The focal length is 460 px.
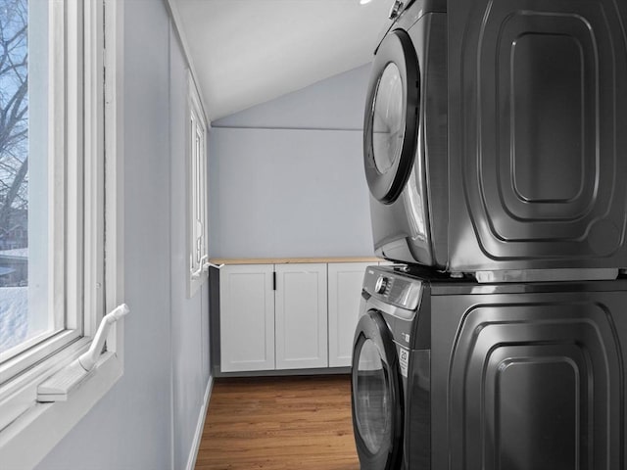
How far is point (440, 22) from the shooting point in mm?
1167

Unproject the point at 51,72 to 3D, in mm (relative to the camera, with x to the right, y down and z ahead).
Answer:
(-494, -306, 861)

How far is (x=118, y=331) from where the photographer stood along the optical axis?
1043 mm

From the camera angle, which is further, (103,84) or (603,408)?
(603,408)

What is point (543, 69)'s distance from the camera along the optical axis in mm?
1207

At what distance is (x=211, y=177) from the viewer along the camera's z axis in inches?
156

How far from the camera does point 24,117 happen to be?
760 mm

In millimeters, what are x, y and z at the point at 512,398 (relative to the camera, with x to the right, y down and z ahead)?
(520, 426, 1190)

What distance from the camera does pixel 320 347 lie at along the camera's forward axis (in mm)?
3697

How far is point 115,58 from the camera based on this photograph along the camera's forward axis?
1.04 m

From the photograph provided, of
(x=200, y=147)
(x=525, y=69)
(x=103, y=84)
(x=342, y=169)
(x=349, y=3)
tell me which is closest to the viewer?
(x=103, y=84)

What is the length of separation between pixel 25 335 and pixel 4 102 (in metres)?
0.39

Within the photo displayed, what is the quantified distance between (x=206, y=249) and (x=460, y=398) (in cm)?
288

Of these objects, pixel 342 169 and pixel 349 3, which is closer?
pixel 349 3

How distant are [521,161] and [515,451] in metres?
0.76

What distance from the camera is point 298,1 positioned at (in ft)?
7.60

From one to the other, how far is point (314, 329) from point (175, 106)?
2.24 m

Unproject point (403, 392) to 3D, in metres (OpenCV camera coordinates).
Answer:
(0.23, 0.41, 1.19)

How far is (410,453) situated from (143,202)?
1.00 metres

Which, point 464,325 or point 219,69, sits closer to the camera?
point 464,325

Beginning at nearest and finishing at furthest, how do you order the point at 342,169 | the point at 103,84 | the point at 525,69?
the point at 103,84 → the point at 525,69 → the point at 342,169

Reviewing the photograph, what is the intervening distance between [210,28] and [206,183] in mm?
1727

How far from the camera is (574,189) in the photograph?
3.98 ft
